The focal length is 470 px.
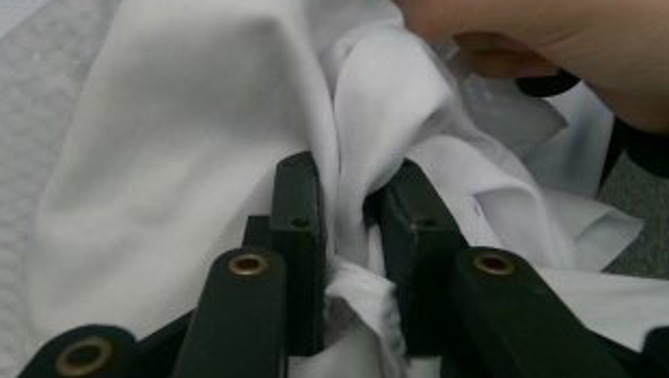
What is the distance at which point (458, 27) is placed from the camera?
13.3 centimetres

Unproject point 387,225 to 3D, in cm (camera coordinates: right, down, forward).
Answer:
(0.9, 0.7, 8.8)

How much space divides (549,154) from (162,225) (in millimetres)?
182

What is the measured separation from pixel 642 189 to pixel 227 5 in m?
1.203

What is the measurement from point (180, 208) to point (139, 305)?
0.079ft

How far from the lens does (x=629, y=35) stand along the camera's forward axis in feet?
0.424

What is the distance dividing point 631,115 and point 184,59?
5.97 inches

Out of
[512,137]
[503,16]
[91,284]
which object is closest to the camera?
[91,284]

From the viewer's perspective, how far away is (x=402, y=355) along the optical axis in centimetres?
7.9

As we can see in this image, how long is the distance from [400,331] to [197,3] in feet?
0.234

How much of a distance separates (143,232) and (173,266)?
11mm

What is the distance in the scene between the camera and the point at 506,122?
0.204 m

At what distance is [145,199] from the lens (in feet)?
0.347

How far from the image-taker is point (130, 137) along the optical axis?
0.322 ft

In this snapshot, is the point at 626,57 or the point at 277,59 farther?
the point at 626,57

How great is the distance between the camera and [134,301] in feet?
0.349

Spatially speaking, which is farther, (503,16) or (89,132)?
(503,16)

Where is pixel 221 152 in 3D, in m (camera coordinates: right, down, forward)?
(-0.025, -0.008, 0.103)

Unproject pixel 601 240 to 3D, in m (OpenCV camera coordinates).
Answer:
(0.102, 0.020, 0.189)

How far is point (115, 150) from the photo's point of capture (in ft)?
0.324

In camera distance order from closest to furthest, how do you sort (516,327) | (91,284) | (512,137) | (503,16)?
(516,327) → (91,284) → (503,16) → (512,137)

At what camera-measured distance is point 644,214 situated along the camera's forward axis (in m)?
1.035
